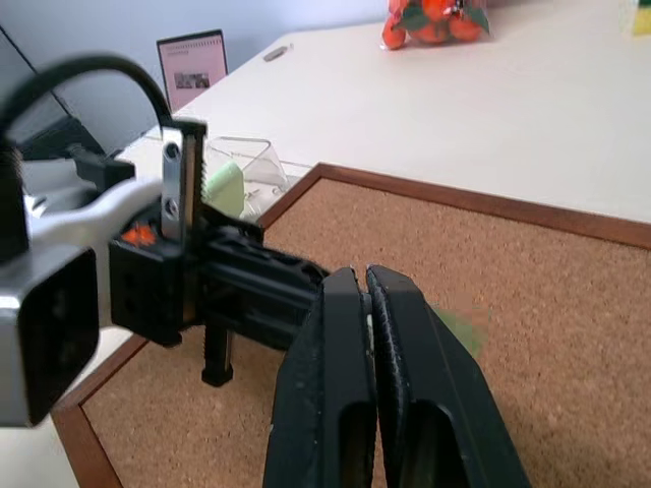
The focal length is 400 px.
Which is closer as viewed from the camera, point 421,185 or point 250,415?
point 250,415

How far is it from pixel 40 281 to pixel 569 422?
19.3cm

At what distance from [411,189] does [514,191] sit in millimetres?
72

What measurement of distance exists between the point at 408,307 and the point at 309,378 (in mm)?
24

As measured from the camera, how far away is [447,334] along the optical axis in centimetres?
7.1

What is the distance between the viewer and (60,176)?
16.8 centimetres

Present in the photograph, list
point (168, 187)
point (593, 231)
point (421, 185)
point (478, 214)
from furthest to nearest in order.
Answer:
point (421, 185), point (478, 214), point (593, 231), point (168, 187)

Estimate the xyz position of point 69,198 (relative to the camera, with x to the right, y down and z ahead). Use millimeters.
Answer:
(-100, -18, 159)

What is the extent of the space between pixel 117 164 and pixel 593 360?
22.2cm

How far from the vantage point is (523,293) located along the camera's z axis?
210mm

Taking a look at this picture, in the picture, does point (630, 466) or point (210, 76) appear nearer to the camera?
point (630, 466)

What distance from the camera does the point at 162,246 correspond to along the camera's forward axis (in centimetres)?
13.7

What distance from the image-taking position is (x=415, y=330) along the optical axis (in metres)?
0.070

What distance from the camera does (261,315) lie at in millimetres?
145

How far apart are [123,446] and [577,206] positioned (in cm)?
31.2

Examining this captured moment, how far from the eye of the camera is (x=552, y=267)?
0.702 ft

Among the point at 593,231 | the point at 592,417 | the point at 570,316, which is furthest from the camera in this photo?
the point at 593,231

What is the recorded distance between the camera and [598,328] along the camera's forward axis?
0.599 ft

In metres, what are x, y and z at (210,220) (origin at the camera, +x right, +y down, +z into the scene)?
(-0.045, -0.009, 0.164)

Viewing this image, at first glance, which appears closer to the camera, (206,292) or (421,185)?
(206,292)

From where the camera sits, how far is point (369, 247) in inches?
10.85

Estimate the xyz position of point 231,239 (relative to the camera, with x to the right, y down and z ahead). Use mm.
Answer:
(-34, -1, 152)

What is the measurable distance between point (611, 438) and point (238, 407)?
6.78 inches
